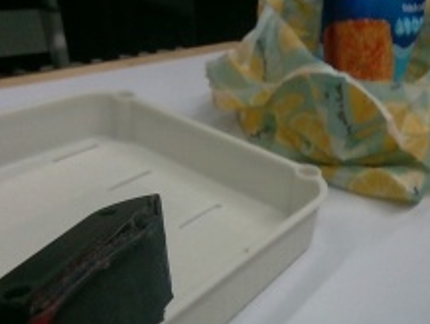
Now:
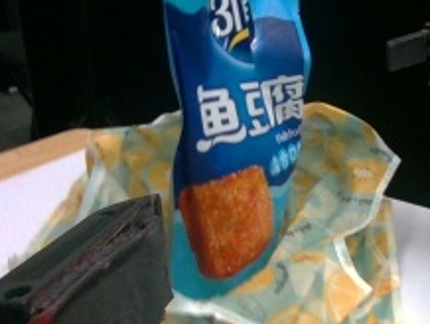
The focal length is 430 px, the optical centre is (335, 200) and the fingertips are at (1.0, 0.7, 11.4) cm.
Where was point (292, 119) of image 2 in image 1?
out of view
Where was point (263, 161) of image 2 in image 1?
[390, 17]
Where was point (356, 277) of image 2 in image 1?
out of view
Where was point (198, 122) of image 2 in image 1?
out of view
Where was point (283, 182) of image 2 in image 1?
[404, 46]
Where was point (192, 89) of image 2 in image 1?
out of view
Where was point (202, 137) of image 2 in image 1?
out of view
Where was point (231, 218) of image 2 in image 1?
[360, 59]
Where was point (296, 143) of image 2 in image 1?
[419, 18]
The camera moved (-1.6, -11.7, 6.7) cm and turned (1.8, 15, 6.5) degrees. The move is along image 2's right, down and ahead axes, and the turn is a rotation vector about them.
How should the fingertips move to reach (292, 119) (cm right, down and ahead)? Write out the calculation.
Same point in image 1: out of view, so can't triangulate
Estimated depth ~ 34.3 cm
Right of the camera = (x - centre x) * depth / focal length = (292 - 335) * 34.3 / 430 = -3.4 cm
Down from the camera = (y - centre y) * depth / focal length = (119 - 200) * 34.3 / 430 = -6.5 cm
Offset = (right, down, depth) - fingertips = (-3.4, -6.5, 34.3) - (1.0, 0.7, 11.4) = (-4.4, -7.2, 22.9) cm
Between the fingers? no
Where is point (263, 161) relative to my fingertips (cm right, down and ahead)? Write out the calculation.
Same point in image 1: (390, 17)
Lens distortion: small
Without the rotation = (390, 17) rotated by (-1.8, -15, -6.5) degrees = (257, 33)
Disparity in y = 33 - 161 = -128 px
Pixels from centre = 33 - 200 = -167 px
Depth = (focal length * move down - pixels from centre * move ahead) / disparity = (430 * (-11.7) - (-167) * 6.7) / (-128) = (-5031 - (-1118.9)) / (-128) = -3912.1 / (-128) = 30.6 cm
Right of the camera = (x - centre x) * depth / focal length = (263 - 335) * 30.6 / 430 = -5.1 cm
Down from the camera = (y - centre y) * depth / focal length = (161 - 200) * 30.6 / 430 = -2.8 cm
Offset = (right, down, depth) - fingertips = (-5.1, -2.8, 30.6) - (1.0, 0.7, 11.4) = (-6.1, -3.5, 19.2) cm
Between the fingers? no
